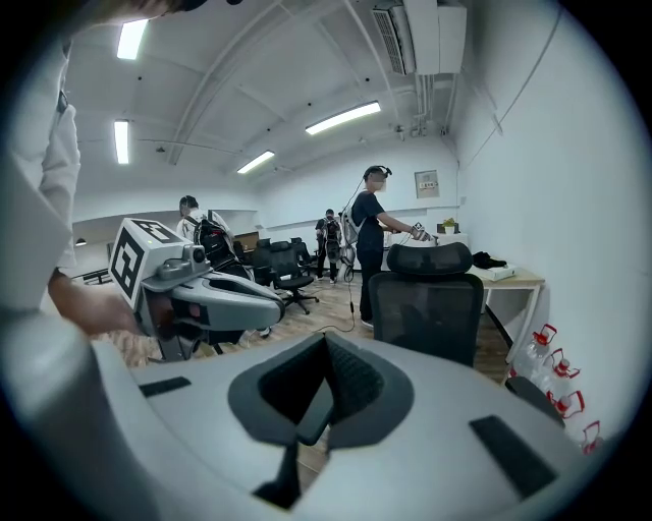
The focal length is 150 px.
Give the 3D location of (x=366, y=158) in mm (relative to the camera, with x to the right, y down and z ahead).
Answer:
(868, -2245, 2993)

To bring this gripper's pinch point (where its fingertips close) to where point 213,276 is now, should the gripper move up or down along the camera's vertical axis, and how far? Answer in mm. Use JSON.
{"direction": "up", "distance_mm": 32}

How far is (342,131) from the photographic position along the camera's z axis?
2.60 metres

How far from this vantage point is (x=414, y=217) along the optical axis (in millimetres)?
2852

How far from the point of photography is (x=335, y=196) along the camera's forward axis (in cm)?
356.2

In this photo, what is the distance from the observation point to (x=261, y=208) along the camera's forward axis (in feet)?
16.21

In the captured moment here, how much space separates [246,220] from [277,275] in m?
3.81

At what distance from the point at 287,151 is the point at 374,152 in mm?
2051

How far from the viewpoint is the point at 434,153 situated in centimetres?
231.8

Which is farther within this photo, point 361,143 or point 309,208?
point 309,208

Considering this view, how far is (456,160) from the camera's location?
2.13 metres

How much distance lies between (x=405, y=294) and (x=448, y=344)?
28.6cm

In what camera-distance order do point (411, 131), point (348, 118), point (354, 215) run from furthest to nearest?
point (411, 131), point (348, 118), point (354, 215)

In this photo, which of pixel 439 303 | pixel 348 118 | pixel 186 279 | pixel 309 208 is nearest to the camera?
pixel 186 279

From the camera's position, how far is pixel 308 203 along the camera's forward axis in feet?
13.03

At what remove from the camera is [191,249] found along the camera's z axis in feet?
0.47

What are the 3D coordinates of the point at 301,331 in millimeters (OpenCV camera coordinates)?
(-313, 867, 1715)

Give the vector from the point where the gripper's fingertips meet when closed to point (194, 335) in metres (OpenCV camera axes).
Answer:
(-0.139, 0.031, 0.019)

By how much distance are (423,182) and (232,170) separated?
506.1 centimetres

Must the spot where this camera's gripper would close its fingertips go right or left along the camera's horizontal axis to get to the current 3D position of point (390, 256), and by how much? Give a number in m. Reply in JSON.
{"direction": "right", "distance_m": 0.276}

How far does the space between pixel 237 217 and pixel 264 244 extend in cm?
301.4

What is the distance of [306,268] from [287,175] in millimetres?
2794

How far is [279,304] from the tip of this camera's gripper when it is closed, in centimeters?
5.9

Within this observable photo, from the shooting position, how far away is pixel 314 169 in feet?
11.98

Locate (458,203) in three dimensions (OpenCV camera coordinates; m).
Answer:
(2.567, -1.092, 2.341)

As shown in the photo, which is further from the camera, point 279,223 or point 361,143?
point 279,223

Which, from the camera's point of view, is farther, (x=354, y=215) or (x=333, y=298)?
(x=333, y=298)
